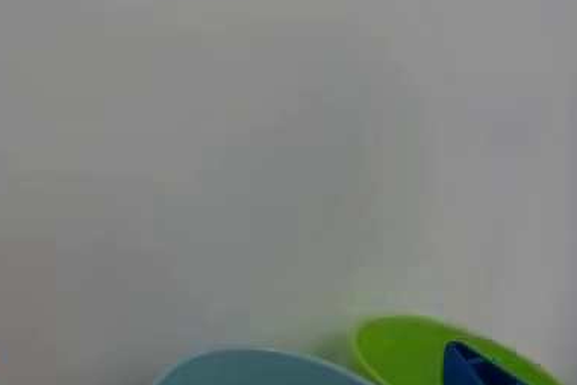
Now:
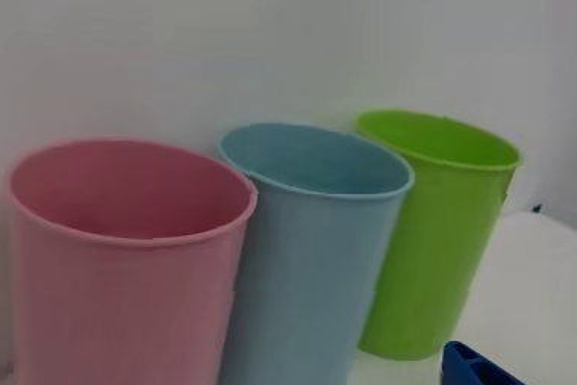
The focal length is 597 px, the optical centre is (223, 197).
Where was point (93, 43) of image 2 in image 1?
out of view
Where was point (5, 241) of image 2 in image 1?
out of view
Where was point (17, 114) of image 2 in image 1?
out of view
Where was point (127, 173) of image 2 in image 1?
out of view
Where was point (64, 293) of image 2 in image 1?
out of view
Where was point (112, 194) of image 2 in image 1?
out of view
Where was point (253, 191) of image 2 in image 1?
out of view
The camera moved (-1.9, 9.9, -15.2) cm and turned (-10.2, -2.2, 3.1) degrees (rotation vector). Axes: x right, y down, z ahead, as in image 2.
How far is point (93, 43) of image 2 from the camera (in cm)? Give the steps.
Match in image 1: out of view, so can't triangulate
Estimated depth ≈ 44.6 cm
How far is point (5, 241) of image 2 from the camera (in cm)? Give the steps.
Match in image 1: out of view, so can't triangulate
Estimated depth ≈ 47.4 cm
